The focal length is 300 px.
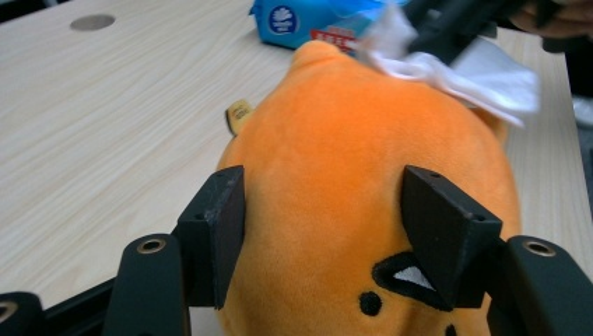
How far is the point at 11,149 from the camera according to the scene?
22.3cm

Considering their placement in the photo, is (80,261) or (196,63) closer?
(80,261)

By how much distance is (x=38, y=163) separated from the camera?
8.41 inches

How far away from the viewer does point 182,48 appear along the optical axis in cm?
32.9

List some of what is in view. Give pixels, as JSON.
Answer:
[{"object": "small yellow tag", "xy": [238, 114]}]

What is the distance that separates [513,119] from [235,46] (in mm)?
284

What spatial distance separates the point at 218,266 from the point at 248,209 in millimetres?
26

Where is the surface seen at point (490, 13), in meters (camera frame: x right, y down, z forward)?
(0.080, -0.064, 0.125)

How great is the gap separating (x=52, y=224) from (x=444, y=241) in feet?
0.70

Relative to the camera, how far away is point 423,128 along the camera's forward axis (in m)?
0.10

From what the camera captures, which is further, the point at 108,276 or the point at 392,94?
the point at 108,276

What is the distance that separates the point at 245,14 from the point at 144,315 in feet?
1.35

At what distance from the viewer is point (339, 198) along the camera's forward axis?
9.0 cm

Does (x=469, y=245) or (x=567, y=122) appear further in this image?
(x=567, y=122)

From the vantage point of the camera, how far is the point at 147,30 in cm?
35.6

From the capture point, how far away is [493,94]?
0.13 metres

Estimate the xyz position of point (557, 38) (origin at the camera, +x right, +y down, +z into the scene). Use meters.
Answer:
(0.166, -0.083, 0.192)

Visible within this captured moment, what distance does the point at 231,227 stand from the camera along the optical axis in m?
0.08
